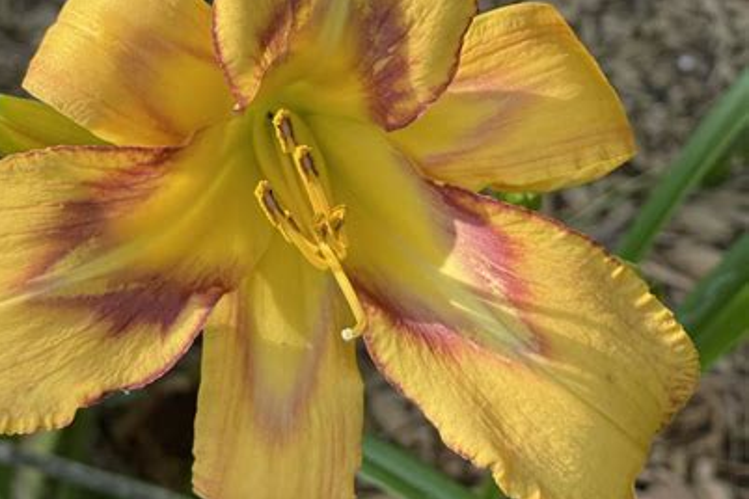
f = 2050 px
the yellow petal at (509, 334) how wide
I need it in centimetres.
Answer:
The breadth of the yellow petal at (509, 334) is about 3.7 centimetres.
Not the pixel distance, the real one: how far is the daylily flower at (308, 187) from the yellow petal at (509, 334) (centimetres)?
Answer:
The distance of the daylily flower at (308, 187) from the yellow petal at (509, 334) is about 4.0 centimetres.
